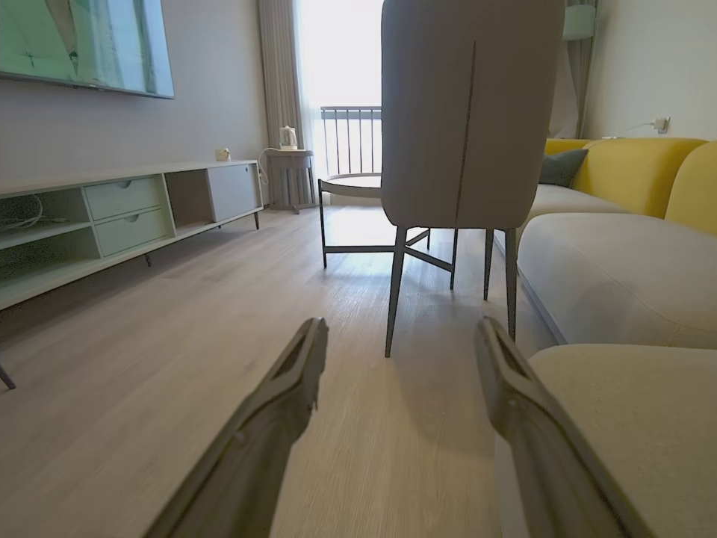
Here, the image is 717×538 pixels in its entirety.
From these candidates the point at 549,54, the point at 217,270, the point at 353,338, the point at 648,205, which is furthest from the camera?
the point at 217,270

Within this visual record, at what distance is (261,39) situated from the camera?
367.1 centimetres

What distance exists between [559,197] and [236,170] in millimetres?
2061

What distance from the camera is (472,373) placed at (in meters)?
1.027

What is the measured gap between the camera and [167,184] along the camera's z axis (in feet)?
7.696

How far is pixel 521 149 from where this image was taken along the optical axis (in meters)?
0.847

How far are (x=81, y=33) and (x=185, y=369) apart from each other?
5.984ft

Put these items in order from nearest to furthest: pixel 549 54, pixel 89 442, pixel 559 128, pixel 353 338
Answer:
pixel 549 54, pixel 89 442, pixel 353 338, pixel 559 128

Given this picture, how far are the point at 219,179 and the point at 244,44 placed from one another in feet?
6.016

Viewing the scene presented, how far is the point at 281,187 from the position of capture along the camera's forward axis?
3816 millimetres

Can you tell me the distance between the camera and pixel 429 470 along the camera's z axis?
73.4 centimetres

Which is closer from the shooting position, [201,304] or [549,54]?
[549,54]

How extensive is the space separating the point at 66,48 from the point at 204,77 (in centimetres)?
121.1

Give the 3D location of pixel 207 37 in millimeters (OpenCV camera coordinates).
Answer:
(-1162, -1787, 2926)

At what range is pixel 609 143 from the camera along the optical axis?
1.938 meters

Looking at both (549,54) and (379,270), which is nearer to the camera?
(549,54)

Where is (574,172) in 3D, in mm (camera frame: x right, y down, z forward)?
(1407, -632, 2257)

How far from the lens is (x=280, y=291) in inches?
67.97

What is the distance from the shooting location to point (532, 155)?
855 millimetres

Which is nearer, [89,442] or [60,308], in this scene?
[89,442]

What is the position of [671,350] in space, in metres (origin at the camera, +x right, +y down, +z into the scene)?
(0.429, 0.112, 0.457)

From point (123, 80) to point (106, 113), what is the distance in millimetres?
211

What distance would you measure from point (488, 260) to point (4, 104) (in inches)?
83.77
